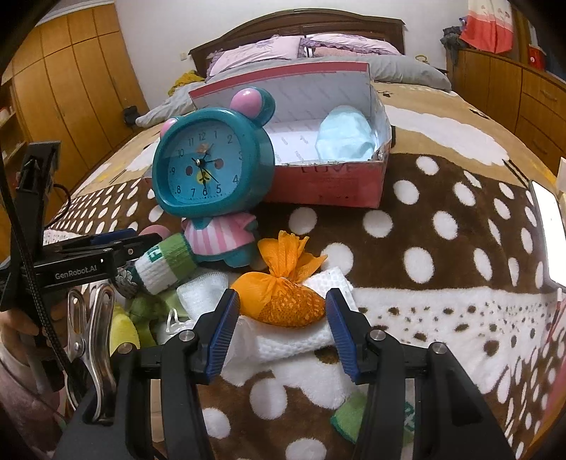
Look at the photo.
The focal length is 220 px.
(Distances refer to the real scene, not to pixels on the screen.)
the point at <347, 222> distance from the point at <341, 126>:
112 millimeters
the point at <289, 335> z-depth:
124 millimeters
the point at <251, 357> vs the point at <347, 222> farther:
The point at <347, 222>
larger camera distance the point at <341, 126> or the point at <439, 296>:
The point at <341, 126>
the point at <160, 149>/the point at <165, 80> closer to camera:
The point at <160, 149>
